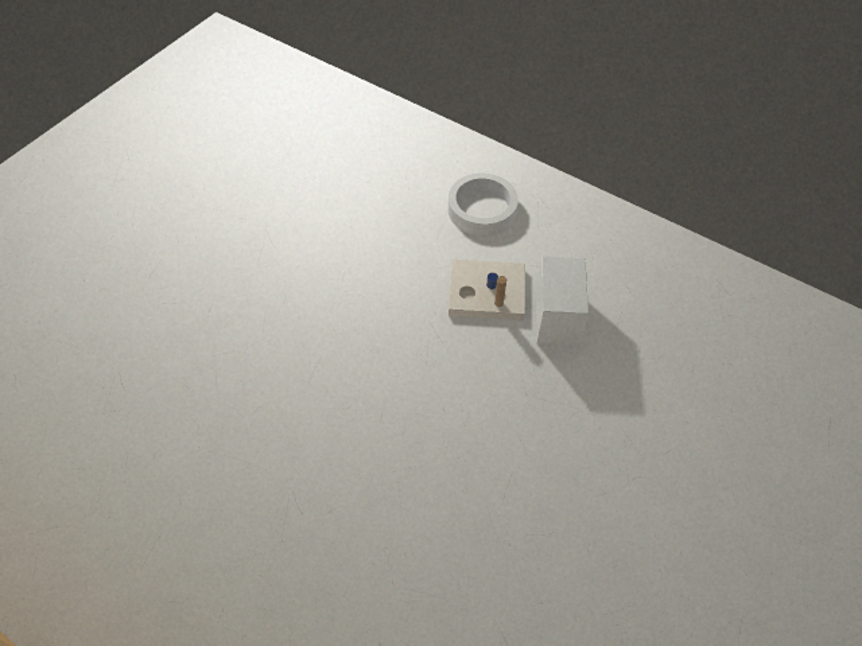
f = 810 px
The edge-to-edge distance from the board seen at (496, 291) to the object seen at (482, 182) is 6 centimeters.
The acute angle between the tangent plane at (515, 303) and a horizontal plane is 0°.
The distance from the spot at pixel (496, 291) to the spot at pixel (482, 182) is 22 centimeters.
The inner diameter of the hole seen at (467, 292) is 2 centimeters.
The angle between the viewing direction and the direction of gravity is 35°.
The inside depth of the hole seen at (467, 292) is 1 centimeter.
